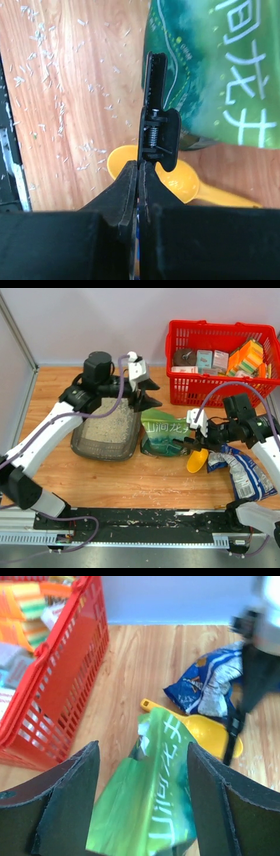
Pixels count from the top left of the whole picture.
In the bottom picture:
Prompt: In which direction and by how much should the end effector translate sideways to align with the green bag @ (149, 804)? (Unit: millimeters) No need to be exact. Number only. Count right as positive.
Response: 7

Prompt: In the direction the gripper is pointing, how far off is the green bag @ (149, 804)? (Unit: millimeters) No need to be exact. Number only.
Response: 23

